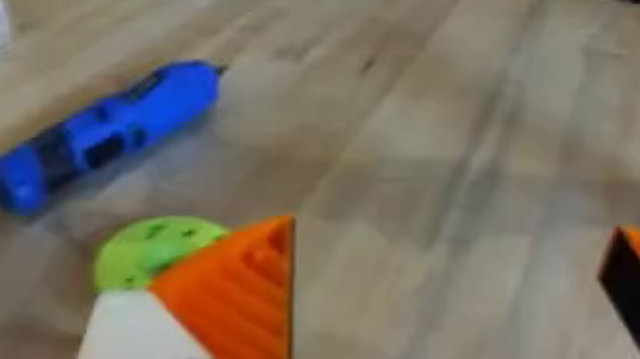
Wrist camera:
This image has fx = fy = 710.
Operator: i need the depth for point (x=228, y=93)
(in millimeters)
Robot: Around 613mm.
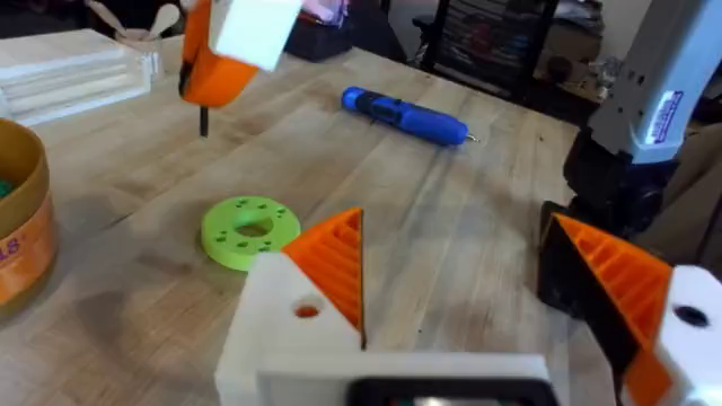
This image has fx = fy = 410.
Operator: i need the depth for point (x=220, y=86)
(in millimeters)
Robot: Around 227mm.
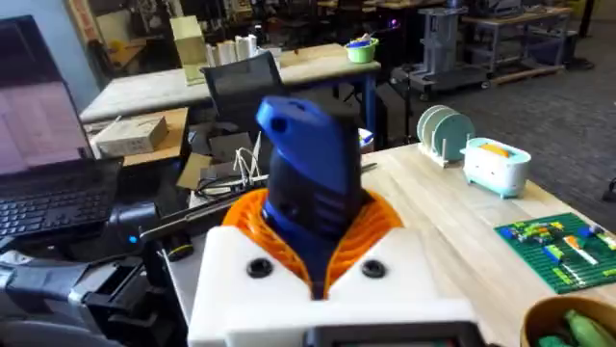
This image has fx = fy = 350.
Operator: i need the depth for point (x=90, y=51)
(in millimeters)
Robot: Around 2841mm.
